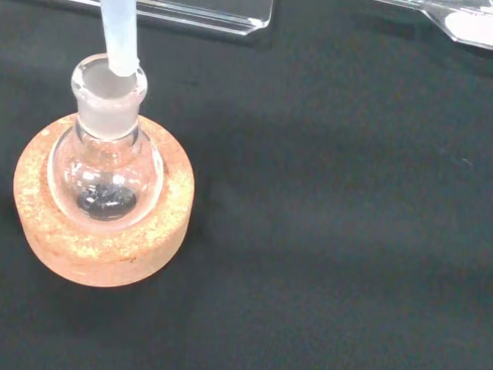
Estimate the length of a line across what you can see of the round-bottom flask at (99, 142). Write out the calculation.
Real size ≈ 4.2 cm
Opposite edges: (63, 133), (161, 160)
Size in the image = √((161 − 63)² + (160 − 133)²) = 102 px
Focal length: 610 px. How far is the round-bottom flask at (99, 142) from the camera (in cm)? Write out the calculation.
Distance = focal length × real size ÷ size in the image = 610 × 4.2 ÷ 102 = 25.1 cm
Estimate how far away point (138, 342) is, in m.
0.259
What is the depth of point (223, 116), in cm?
32.2
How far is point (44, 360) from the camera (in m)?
0.251
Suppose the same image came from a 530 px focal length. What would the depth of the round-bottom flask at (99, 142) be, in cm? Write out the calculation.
Distance = focal length × real size ÷ size in the image = 530 × 4.2 ÷ 102 = 21.8 cm
